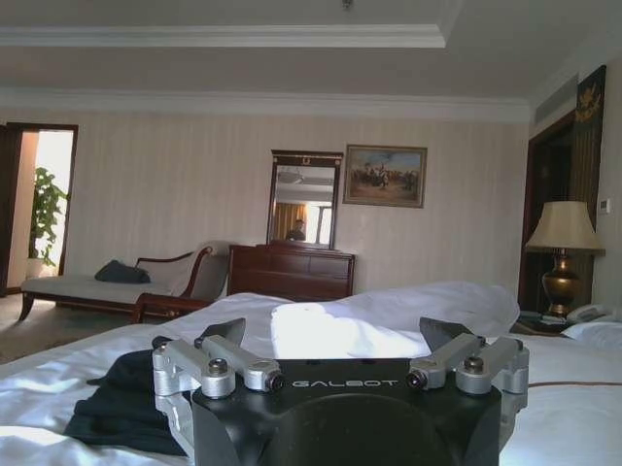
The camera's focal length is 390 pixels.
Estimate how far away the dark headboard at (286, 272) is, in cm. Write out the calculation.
Actual size ≈ 110.1 cm
Opposite edges: (229, 268), (353, 277)
Apparent size = √((353 - 229)² + (277 - 268)²) = 124 px
Depth = focal length · actual size / apparent size = 390 · 110.1 / 124 = 346.3 cm
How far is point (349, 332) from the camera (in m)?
0.49
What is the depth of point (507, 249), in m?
3.47
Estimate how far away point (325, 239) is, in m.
3.72
